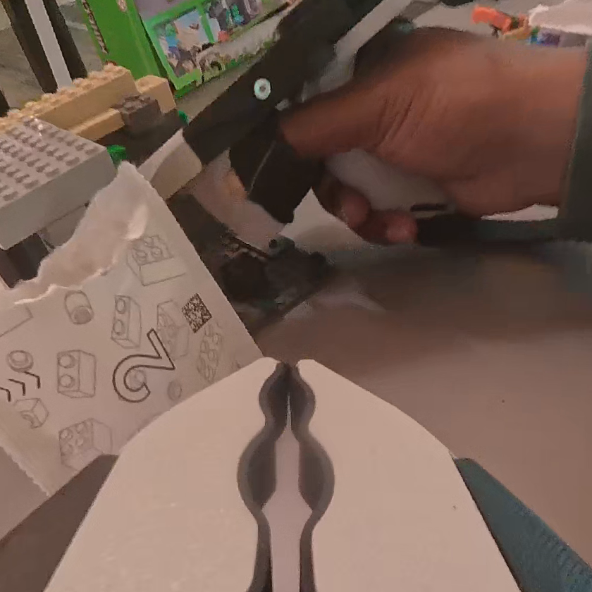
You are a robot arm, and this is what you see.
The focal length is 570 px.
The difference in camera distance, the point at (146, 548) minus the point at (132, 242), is -0.123 m.
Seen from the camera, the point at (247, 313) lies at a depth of 0.272 m.
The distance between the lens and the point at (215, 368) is 0.213 m.
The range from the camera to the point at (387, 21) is 0.223 m.
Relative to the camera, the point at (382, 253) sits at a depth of 0.302 m.
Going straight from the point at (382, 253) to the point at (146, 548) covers 0.244 m.
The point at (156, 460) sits 0.089 m from the camera.
